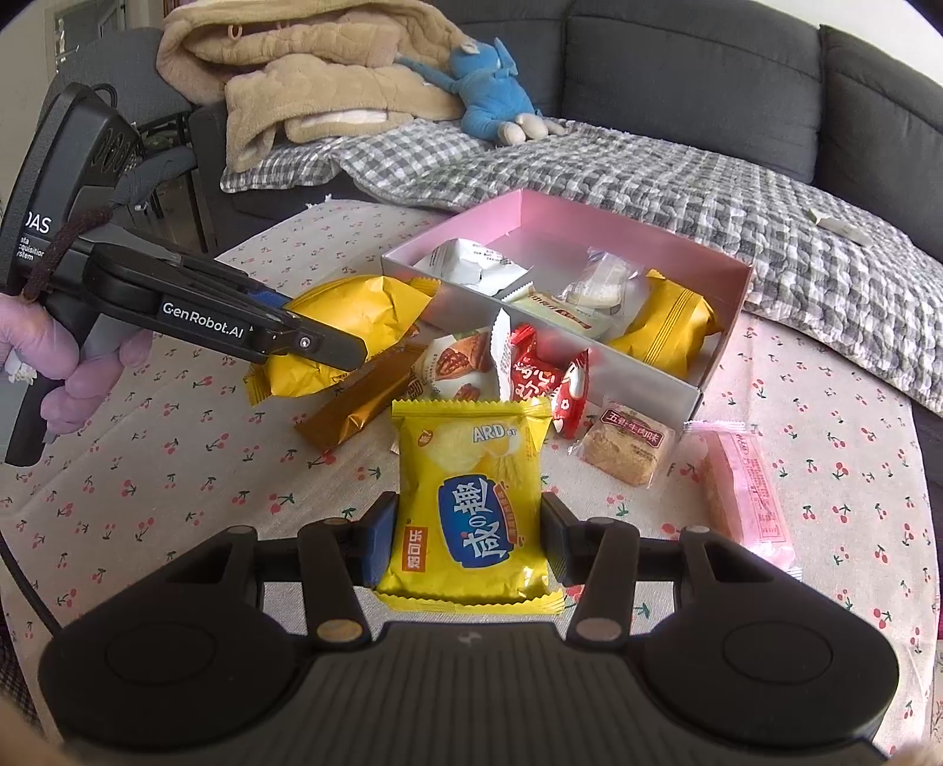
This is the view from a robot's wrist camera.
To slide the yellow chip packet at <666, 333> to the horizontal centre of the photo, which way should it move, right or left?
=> Left.
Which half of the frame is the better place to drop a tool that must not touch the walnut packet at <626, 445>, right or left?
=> Left.
